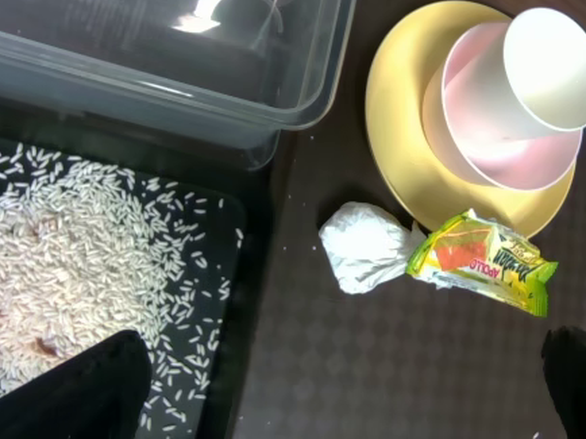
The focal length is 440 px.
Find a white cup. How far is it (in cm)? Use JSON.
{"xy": [551, 99], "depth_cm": 27.0}
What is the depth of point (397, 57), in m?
0.315
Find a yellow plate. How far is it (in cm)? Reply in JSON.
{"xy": [435, 195], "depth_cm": 31.6}
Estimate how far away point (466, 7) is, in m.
0.335
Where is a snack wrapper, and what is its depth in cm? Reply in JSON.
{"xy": [477, 257], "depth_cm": 29.0}
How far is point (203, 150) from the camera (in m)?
0.262
